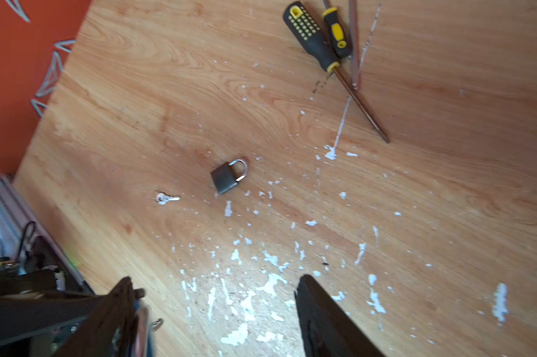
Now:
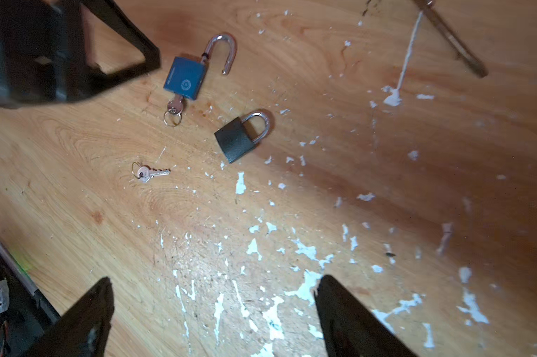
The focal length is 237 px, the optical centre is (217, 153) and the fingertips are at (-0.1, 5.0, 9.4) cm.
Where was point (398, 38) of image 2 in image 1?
[336, 111]
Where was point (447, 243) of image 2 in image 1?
[362, 257]
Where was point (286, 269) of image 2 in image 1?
[257, 272]
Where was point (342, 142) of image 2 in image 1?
[297, 183]
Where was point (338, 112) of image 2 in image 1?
[294, 161]
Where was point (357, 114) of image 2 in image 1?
[307, 163]
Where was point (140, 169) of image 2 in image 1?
[159, 194]
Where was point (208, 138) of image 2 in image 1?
[207, 174]
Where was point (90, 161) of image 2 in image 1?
[123, 186]
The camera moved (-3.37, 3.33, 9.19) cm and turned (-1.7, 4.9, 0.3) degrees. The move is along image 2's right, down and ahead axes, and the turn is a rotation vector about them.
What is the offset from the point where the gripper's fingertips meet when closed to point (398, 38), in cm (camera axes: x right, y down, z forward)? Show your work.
Same point in image 1: (336, 111)
Lens distortion: small
Without the rotation = (336, 111) rotated by (1.7, -4.9, -0.3) degrees = (312, 105)
Disparity in x = 312 − 398 = -86 px
Pixels from centre = 312 − 217 = 95 px
Depth = (focal length × move right − pixels from centre × move ahead) ÷ disparity = (237 × (-3.37) − 95 × 9.19) ÷ (-86) = (-798.69 − 873.05) ÷ (-86) = -1671.74 ÷ (-86) = 19.4 cm
Right of the camera ≈ 15.0 cm
Down from the camera ≈ -8.9 cm
From the fingertips = (right, down, depth) − fingertips = (15.0, -8.9, 19.4) − (-0.1, 5.0, 9.4) = (15.1, -13.9, 10.0) cm
Between the fingers? no
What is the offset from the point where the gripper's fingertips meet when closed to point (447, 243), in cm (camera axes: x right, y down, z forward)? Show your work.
Same point in image 1: (362, 257)
Lens distortion: small
Without the rotation = (362, 257) rotated by (1.7, -4.9, -0.3) degrees = (334, 244)
Disparity in x = 334 − 447 = -113 px
Pixels from centre = 334 − 217 = 117 px
Depth = (focal length × move right − pixels from centre × move ahead) ÷ disparity = (237 × (-3.37) − 117 × 9.19) ÷ (-113) = (-798.69 − 1075.23) ÷ (-113) = -1873.92 ÷ (-113) = 16.6 cm
Right of the camera ≈ 16.3 cm
Down from the camera ≈ 6.0 cm
From the fingertips = (right, down, depth) − fingertips = (16.3, 6.0, 16.6) − (-0.1, 5.0, 9.4) = (16.4, 1.0, 7.2) cm
Between the fingers? no
